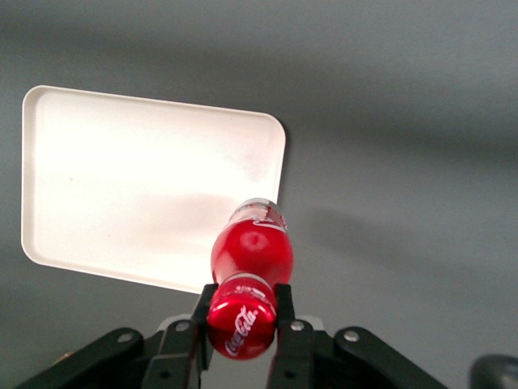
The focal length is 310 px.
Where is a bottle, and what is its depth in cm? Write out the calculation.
Pixel: (252, 251)
Opposite edges: (213, 276), (288, 281)
Size in pixels = sqrt((288 - 213)^2 + (281 - 276)^2) = 75 px
True size ≈ 4.1 cm
Distance from the camera = focal length * true size / size in pixels = 310 * 4.1 / 75 = 16.9 cm
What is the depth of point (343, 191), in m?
0.42
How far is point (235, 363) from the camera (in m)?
0.47
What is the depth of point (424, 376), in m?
0.08
